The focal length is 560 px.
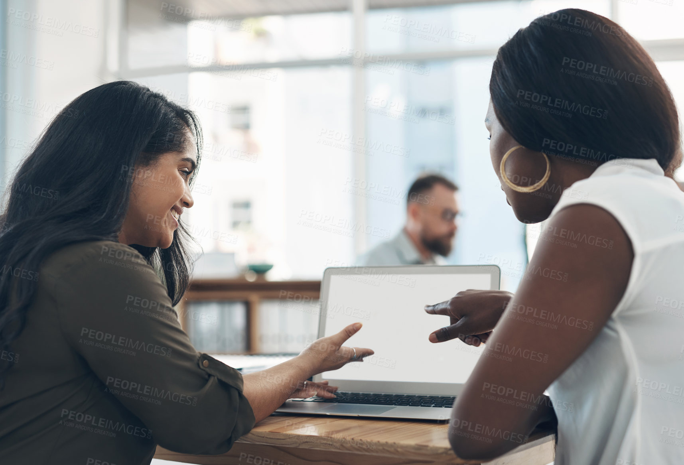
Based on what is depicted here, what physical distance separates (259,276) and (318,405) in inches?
110

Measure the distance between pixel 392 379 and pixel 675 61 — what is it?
138 inches

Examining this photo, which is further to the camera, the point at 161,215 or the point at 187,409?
the point at 161,215

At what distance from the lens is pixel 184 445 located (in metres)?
0.83

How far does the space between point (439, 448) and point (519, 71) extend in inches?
21.9

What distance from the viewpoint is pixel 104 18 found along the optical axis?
4148mm

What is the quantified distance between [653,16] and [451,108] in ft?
4.62

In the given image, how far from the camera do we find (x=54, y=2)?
3555 millimetres

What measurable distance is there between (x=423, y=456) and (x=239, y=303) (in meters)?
3.15

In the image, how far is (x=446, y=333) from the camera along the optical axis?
3.36ft

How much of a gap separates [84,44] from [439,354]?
373 centimetres

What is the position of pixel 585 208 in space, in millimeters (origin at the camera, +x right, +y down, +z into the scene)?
(305, -30, 703)

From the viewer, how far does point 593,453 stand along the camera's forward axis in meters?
0.77

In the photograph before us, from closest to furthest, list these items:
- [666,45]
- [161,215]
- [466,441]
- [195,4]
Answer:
[466,441] → [161,215] → [666,45] → [195,4]

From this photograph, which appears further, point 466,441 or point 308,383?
point 308,383

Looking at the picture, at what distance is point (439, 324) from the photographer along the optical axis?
1.25 m

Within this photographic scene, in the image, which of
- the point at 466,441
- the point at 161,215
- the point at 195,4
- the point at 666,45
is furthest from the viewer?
the point at 195,4

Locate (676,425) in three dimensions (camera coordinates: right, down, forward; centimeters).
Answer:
(44, 25, 74)

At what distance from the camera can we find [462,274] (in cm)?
129

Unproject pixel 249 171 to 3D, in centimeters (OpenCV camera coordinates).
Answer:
(-68, -45, 411)

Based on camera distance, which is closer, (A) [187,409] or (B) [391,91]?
(A) [187,409]

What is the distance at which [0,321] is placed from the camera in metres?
0.82

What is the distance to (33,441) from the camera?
811 mm
